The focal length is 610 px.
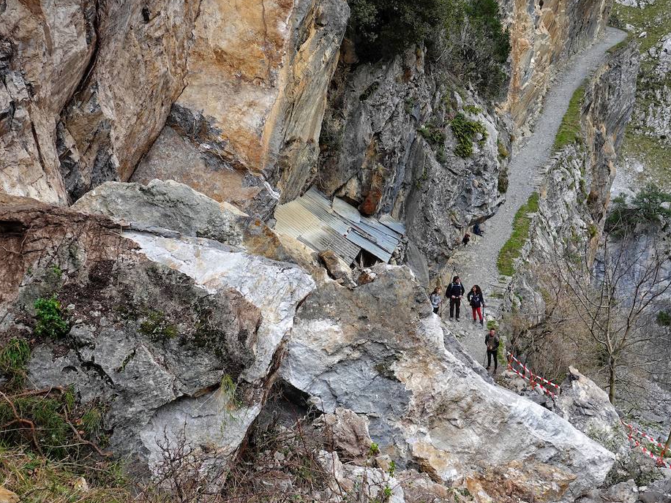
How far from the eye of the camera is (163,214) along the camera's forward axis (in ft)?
29.0

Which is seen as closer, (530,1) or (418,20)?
(418,20)

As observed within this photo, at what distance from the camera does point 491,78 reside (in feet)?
99.4

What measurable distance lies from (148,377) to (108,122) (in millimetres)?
6244

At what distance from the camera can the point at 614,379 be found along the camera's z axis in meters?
18.1

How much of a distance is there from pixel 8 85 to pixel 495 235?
2291cm

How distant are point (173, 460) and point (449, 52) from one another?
24.1 meters

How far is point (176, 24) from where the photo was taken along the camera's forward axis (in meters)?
12.8

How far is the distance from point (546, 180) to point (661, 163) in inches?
1122

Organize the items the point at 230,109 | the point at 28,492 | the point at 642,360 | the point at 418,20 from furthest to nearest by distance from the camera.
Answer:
1. the point at 642,360
2. the point at 418,20
3. the point at 230,109
4. the point at 28,492

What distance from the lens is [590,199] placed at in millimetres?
41053

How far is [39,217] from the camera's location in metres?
6.75

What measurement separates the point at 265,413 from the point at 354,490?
1789 mm

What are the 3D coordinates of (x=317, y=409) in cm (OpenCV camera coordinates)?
(-27, 224, 864)

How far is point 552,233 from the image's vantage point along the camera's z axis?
30.5 m

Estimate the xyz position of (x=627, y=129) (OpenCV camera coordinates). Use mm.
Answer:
(25912, -10831, 57451)

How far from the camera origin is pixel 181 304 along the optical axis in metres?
6.96

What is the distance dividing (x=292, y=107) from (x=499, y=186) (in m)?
16.1

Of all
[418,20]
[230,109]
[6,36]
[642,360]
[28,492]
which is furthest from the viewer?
[642,360]

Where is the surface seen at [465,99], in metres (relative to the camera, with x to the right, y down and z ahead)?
(5.73, -6.76, 28.07)

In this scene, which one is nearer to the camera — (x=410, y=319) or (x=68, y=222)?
(x=68, y=222)

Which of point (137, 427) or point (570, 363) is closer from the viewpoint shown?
point (137, 427)

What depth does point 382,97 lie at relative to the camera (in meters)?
22.0
